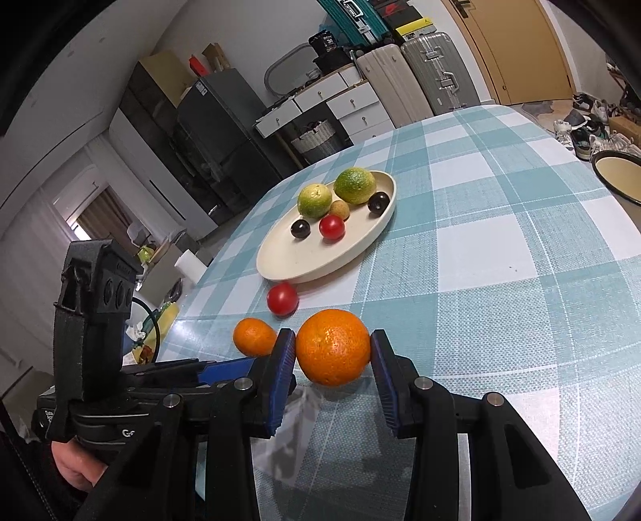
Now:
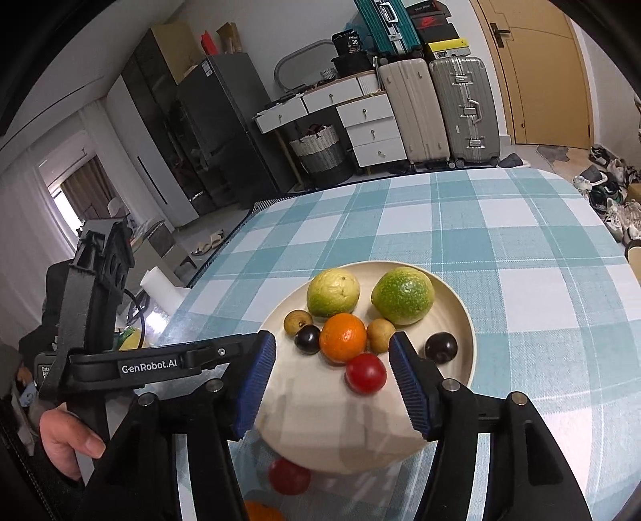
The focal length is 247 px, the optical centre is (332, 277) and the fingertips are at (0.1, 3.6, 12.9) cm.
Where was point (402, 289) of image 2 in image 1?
[347, 177]
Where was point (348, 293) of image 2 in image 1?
[321, 193]
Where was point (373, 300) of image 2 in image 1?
[335, 190]
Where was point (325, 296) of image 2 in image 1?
[307, 197]
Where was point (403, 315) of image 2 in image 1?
[350, 191]
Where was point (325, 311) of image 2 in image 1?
[308, 206]
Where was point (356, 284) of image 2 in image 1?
[327, 189]
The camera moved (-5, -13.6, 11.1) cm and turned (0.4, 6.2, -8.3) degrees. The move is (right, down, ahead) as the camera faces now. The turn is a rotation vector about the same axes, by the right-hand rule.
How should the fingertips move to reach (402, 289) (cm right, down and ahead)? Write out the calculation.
Same point in image 1: (347, 177)
Lens distortion: too large to triangulate
Estimated depth ≈ 19.1 cm
Right of the camera ≈ 5.6 cm
Down from the camera ≈ 1.0 cm
Offset = (right, down, depth) - fingertips = (5.6, 1.0, 19.1) - (0.1, 3.6, 12.9) = (5.5, -2.6, 6.2) cm
Is that point where the fingertips would close? no
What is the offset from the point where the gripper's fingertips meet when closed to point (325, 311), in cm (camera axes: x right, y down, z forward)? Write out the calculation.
Same point in image 1: (308, 206)
Lens distortion: small
Corrected for the turn = (308, 206) rotated by (-0.4, -6.2, 8.3) degrees = (291, 202)
Disparity in y = 202 - 311 = -109 px
Pixels from centre = 202 - 277 = -75 px
Depth = (focal length × move down - pixels from centre × move ahead) / disparity = (247 × (-13.6) - (-75) × 11.1) / (-109) = (-3359.2 - (-832.5)) / (-109) = -2526.7 / (-109) = 23.2 cm
Right of the camera = (x - centre x) × depth / focal length = (325 - 332) × 23.2 / 247 = -0.7 cm
Down from the camera = (y - centre y) × depth / focal length = (311 - 277) × 23.2 / 247 = 3.2 cm
Offset = (right, down, depth) - fingertips = (-0.7, 3.2, 23.2) - (0.1, 3.6, 12.9) = (-0.8, -0.4, 10.3) cm
Is that point where the fingertips would close? no
